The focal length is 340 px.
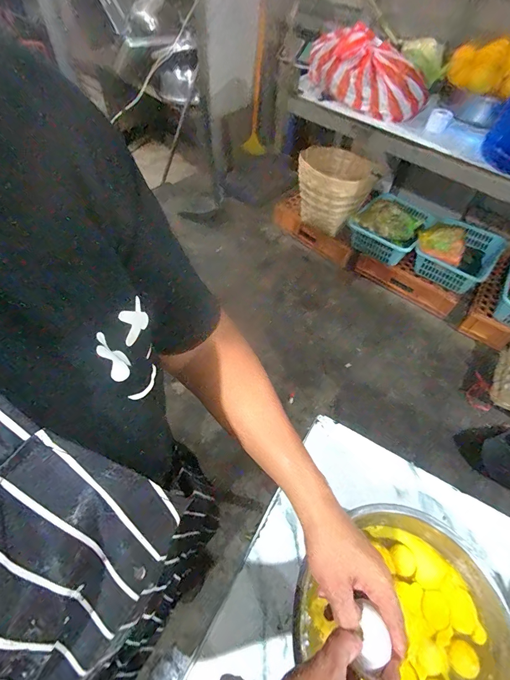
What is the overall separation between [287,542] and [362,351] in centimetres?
118.9

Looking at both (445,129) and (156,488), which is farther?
(445,129)

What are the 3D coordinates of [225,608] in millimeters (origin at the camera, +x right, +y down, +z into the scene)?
(-34, 316, 405)

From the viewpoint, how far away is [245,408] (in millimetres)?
348

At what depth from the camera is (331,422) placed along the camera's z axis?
21.81 inches

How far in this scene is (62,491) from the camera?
17.5cm

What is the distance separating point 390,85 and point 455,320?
985 millimetres

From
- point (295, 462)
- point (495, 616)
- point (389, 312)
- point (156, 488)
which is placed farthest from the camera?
point (389, 312)

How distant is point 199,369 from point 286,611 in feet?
1.03

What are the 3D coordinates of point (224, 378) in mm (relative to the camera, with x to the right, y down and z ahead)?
(-31, 39, 344)

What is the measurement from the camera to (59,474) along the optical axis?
17.2 centimetres

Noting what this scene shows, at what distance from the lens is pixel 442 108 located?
1.19 metres

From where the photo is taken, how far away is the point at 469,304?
1.49 meters

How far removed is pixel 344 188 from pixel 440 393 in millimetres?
953

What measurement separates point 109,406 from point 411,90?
4.853ft

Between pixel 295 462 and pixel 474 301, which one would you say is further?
pixel 474 301

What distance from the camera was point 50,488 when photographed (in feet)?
0.56

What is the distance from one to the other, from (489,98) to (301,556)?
1422mm

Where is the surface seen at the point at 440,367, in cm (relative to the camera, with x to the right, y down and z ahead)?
(81.3, 12.2, 150.9)

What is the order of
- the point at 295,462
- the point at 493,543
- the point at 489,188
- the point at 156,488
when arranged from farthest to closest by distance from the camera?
the point at 489,188 > the point at 493,543 > the point at 295,462 > the point at 156,488

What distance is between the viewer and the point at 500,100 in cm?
109.8

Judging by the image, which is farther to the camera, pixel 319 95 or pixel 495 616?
pixel 319 95

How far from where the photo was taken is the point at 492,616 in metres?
0.39
